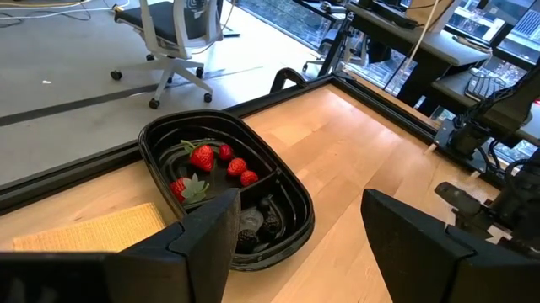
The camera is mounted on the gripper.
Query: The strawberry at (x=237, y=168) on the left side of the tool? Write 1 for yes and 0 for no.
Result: 1
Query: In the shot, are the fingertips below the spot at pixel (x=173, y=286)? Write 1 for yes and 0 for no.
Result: 0.
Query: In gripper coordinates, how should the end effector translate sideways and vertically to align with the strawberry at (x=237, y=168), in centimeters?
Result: The in-plane displacement from the gripper axis to the strawberry at (x=237, y=168) amounts to 6 centimeters to the left and 9 centimeters down.
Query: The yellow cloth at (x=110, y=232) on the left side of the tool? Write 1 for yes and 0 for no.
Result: 1
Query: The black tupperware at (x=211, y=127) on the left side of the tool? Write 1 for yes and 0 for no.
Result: 1
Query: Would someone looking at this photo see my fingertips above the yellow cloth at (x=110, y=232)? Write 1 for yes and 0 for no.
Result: 1.
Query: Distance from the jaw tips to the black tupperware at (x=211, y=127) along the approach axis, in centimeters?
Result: It's 29 centimeters.
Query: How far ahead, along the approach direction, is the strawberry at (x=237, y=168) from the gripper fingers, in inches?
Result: About 10 inches.
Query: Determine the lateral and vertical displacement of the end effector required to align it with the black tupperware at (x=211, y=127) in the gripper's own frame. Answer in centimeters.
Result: Move the gripper 10 centimeters to the left and 4 centimeters down.
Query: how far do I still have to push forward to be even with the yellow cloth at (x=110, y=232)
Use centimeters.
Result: Close to 12 centimeters.
